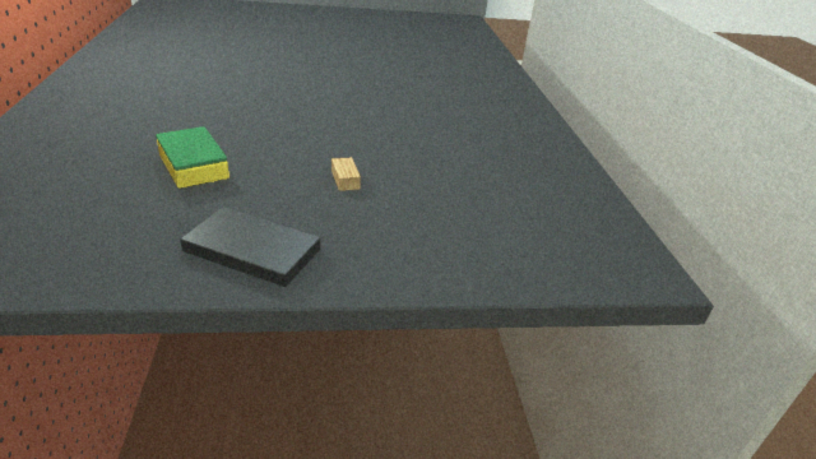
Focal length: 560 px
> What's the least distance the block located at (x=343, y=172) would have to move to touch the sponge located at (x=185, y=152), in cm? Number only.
12.7
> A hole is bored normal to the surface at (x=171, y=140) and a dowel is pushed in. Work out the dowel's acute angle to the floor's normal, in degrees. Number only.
0
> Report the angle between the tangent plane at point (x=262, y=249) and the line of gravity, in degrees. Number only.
90
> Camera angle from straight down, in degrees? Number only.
55
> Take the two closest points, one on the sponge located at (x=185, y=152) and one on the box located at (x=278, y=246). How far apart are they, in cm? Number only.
8.1
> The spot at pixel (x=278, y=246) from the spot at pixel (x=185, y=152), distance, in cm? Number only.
20.9
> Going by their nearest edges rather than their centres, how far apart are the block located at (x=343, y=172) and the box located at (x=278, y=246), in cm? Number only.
11.5
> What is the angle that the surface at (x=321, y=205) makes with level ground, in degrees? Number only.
0
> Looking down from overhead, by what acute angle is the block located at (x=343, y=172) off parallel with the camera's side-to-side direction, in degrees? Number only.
73
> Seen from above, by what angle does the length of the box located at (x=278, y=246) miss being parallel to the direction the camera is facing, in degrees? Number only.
72
